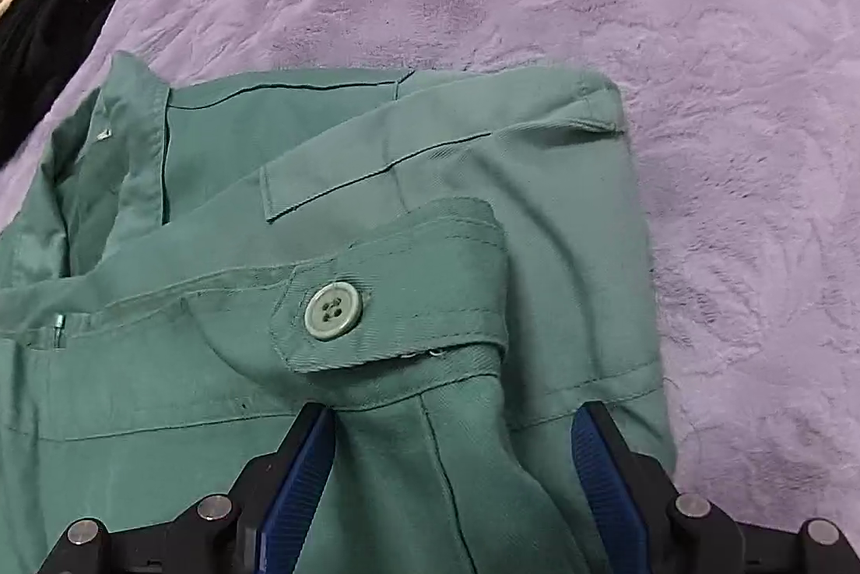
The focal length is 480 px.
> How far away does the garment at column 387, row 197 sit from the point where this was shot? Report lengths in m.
0.154 metres
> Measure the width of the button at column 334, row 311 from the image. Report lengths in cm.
1.6 centimetres
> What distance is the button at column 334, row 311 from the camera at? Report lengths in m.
0.116 metres
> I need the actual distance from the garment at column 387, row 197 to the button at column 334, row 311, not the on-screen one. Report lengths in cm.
5.2 centimetres
